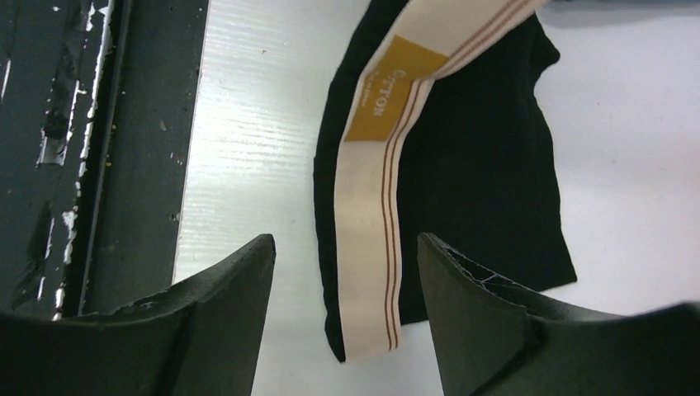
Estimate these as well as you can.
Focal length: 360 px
**Question:** What distance separates the spot at pixel column 489, row 272 from the camera?
**Answer:** 9.8 centimetres.

**Question:** For this image, determine the depth of the spot at pixel column 632, row 195.
**Answer:** 25.4 centimetres.

**Question:** distance the spot at pixel column 153, row 96 and the spot at pixel column 260, row 127
**Answer:** 5.8 centimetres.

**Question:** The spot at pixel column 260, row 127 is how far from the camera?
**Answer:** 19.9 centimetres.

